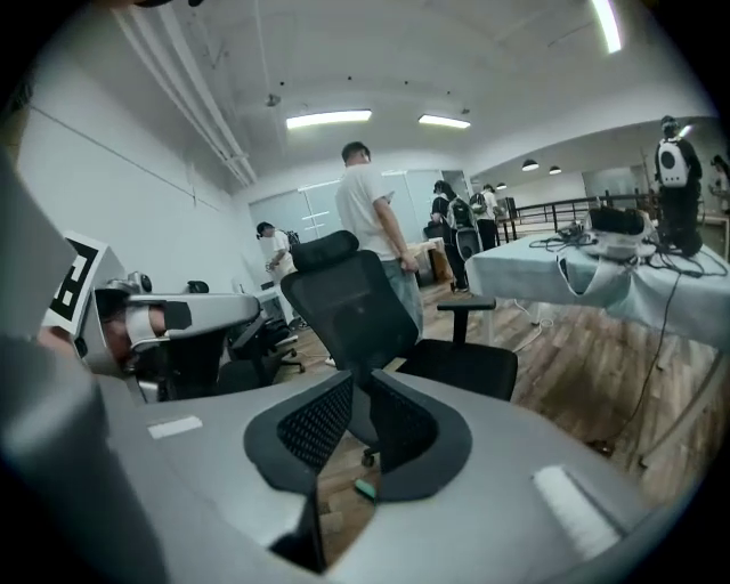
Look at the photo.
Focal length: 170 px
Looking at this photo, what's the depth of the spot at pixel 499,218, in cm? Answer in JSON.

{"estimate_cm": 277}

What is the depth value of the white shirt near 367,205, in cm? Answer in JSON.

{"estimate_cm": 97}

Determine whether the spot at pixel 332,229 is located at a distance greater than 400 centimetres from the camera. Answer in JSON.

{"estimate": false}

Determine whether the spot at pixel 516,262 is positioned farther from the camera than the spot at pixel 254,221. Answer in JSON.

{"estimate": false}

